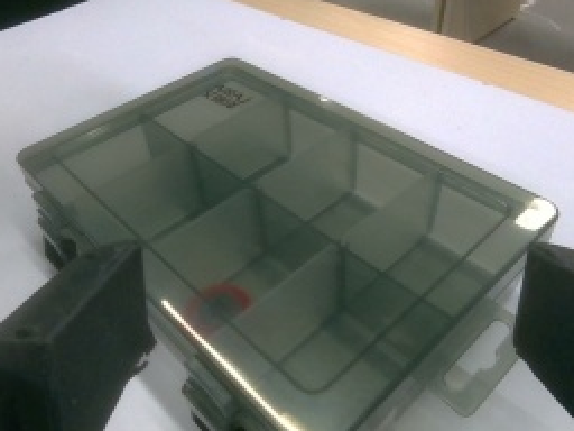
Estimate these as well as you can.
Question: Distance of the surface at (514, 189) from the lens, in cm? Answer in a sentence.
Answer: The camera sees the surface at (514, 189) at a depth of 19.6 centimetres.

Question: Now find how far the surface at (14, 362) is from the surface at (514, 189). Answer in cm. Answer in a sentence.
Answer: Measured point to point, the surface at (514, 189) and the surface at (14, 362) are 18.7 centimetres apart.

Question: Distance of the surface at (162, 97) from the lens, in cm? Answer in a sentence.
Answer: The camera is separated from the surface at (162, 97) by 26.6 centimetres.

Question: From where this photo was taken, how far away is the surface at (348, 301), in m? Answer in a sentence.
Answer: The surface at (348, 301) sits 0.200 metres from the camera.

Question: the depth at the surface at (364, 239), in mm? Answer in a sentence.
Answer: Relative to the camera, the surface at (364, 239) sits at a depth of 189 millimetres.

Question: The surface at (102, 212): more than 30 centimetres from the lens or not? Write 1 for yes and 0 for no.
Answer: 0

